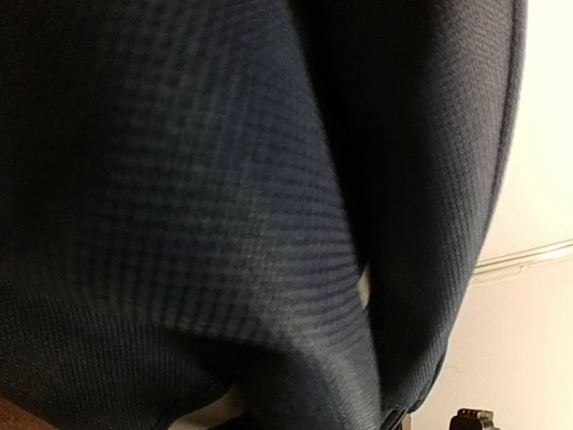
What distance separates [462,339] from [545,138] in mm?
551

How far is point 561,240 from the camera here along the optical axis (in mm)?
816

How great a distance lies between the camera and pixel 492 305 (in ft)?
2.795

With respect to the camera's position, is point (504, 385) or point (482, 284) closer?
point (504, 385)

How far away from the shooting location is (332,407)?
0.063 m

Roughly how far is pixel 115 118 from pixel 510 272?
3.539 ft

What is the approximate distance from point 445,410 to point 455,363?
0.125m

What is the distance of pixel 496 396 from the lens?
2.301 feet

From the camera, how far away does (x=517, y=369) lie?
71.3cm

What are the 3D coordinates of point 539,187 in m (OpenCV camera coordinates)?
(0.574, -0.070, 0.687)

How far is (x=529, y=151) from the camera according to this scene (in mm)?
619

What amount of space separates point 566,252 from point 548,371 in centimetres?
35.0

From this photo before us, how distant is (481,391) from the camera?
729mm

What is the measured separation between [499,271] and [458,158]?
102.8 cm

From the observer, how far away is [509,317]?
0.808 meters

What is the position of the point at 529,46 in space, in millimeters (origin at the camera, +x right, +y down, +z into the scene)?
(396, -285, 462)

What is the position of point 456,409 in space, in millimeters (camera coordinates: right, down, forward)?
(418, 474, 734)

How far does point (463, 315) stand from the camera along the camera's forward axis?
0.883m

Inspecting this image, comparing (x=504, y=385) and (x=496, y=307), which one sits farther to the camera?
(x=496, y=307)

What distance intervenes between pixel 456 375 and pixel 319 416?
917mm
